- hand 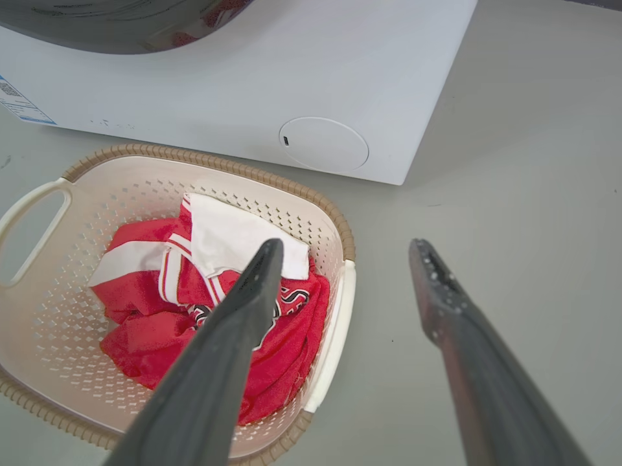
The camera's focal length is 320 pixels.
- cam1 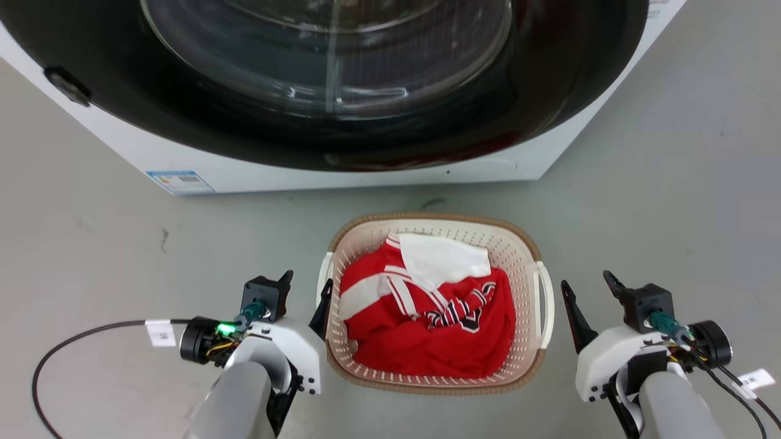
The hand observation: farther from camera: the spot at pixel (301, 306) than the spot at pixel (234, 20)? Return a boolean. True
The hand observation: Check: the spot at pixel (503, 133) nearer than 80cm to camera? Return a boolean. True
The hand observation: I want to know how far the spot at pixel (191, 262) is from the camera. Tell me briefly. That's 37cm.
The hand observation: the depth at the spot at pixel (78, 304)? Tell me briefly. Roughly 37cm from the viewpoint.
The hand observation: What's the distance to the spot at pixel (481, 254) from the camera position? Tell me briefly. Around 42cm.
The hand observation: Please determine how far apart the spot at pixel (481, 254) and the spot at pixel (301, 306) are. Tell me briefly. My estimate is 26cm.
